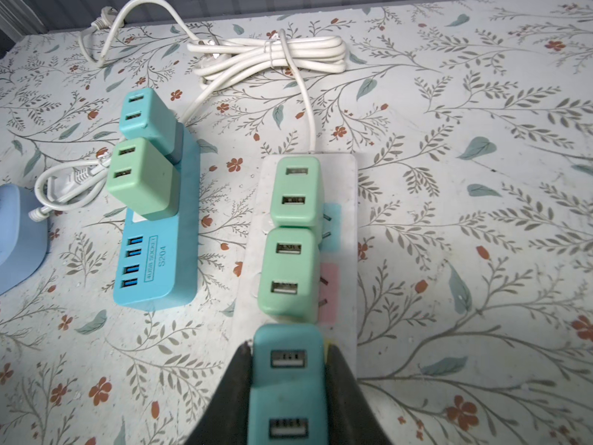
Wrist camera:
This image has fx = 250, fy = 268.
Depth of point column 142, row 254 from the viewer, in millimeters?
188
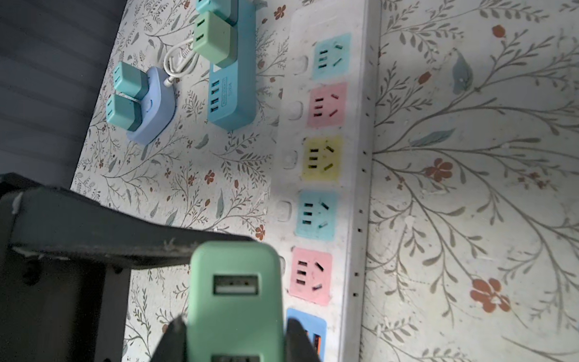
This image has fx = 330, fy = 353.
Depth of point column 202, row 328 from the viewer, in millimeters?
84
